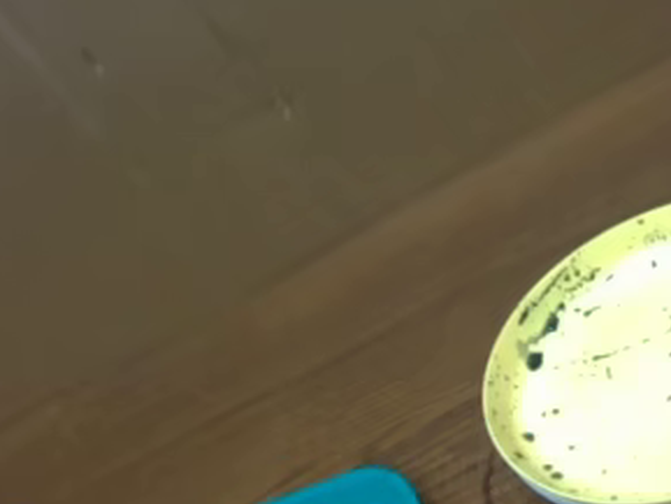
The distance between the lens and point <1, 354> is 0.776 meters.
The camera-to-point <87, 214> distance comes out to 0.675 meters.
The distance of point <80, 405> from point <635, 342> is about 0.566 meters.
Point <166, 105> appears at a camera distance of 0.612 meters.
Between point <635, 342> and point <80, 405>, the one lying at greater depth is point <80, 405>.
